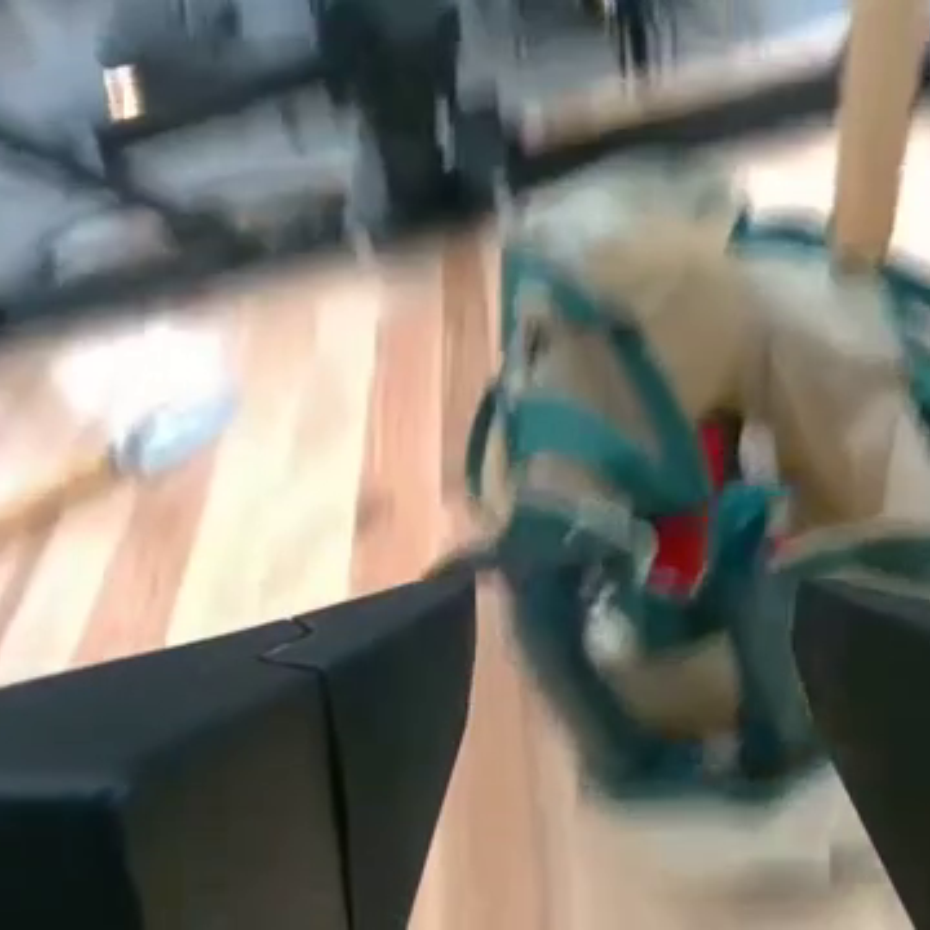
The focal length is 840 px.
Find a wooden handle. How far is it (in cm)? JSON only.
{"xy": [882, 40], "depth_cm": 19.8}
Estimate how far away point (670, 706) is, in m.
0.174
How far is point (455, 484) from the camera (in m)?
0.416
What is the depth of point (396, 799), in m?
0.073
